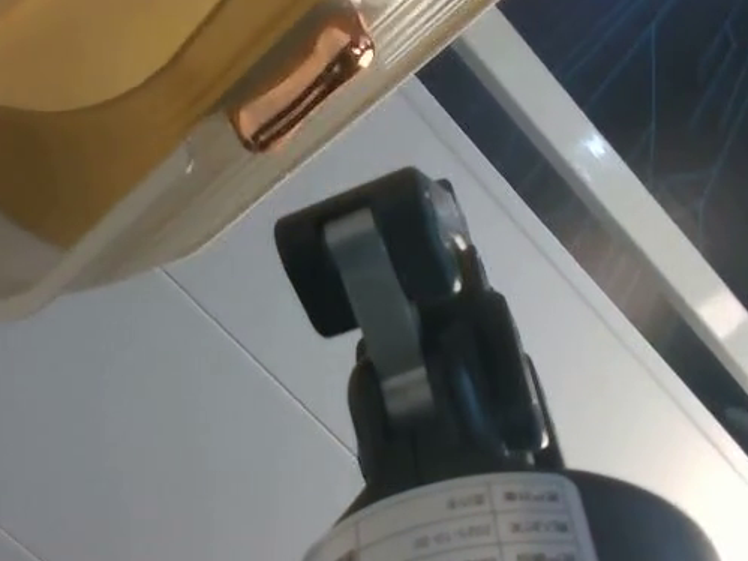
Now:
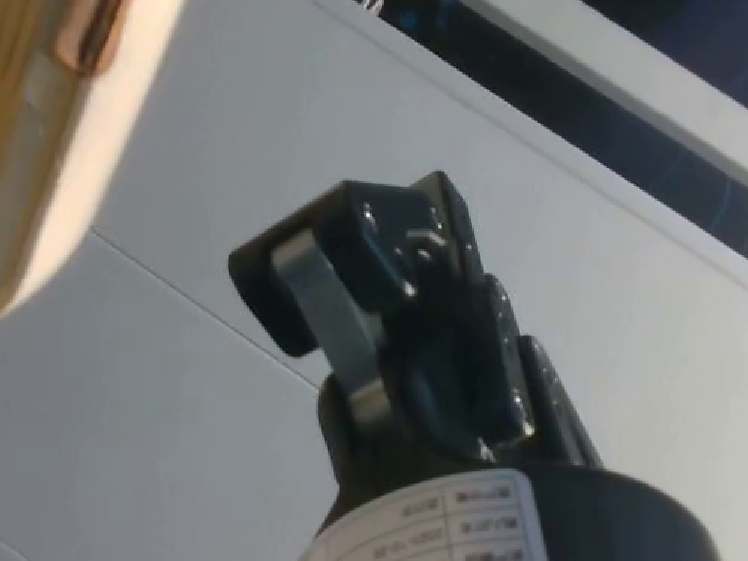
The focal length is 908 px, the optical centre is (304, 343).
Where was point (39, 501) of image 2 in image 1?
out of view
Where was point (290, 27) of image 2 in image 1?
out of view
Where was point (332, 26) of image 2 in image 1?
out of view
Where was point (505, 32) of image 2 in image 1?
out of view
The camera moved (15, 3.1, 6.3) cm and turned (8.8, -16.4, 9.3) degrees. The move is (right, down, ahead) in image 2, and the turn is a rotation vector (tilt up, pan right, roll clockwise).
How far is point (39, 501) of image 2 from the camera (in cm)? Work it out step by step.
Match in image 1: out of view, so can't triangulate
Estimated depth ≈ 125.9 cm
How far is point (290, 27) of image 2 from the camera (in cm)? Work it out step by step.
Match in image 1: out of view, so can't triangulate
Estimated depth ≈ 113.1 cm
